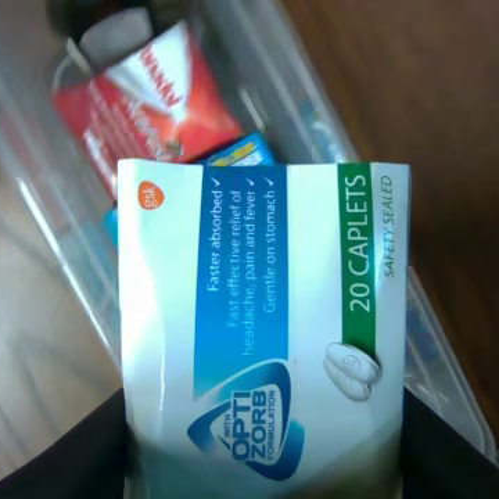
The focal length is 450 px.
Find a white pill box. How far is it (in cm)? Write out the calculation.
Pixel: (262, 248)
Edges: (122, 329), (404, 329)
Size in pixels = 404 − 122 = 282 px
True size ≈ 4.6 cm
Distance = focal length × true size / size in pixels = 450 × 4.6 / 282 = 7.3 cm
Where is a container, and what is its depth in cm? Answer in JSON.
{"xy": [0, 47], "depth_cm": 27.1}
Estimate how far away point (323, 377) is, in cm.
7.2
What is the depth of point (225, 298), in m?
0.073
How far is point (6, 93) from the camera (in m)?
0.272
